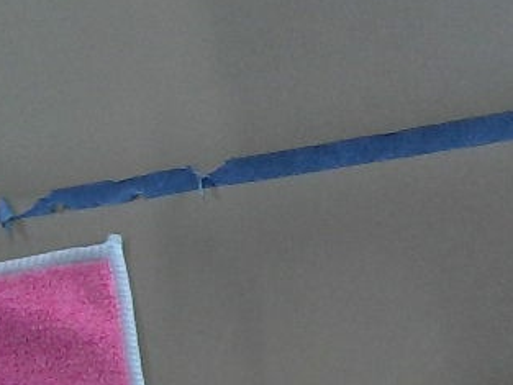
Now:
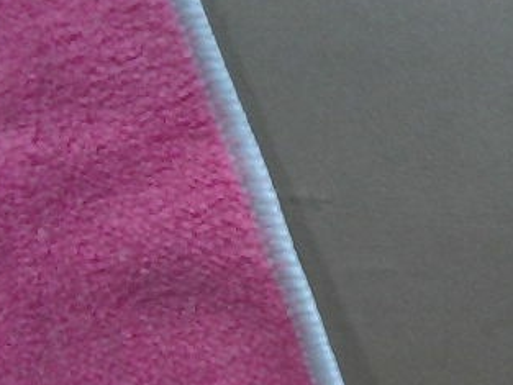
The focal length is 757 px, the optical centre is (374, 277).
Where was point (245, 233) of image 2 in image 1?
out of view
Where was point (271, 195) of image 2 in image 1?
out of view
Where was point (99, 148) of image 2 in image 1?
out of view
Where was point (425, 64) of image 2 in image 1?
out of view
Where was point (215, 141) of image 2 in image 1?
out of view
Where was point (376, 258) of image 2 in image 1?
out of view
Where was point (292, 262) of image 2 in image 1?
out of view
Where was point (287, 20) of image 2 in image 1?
out of view
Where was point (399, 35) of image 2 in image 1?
out of view
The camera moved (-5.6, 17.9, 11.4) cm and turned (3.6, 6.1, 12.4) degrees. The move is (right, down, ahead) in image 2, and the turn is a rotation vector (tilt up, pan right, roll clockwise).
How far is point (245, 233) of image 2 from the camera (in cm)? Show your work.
Match in image 1: out of view, so can't triangulate
Depth by eye ≈ 16.3 cm
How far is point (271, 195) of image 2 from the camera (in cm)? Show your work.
Match in image 1: out of view, so can't triangulate
Depth by eye ≈ 16.3 cm
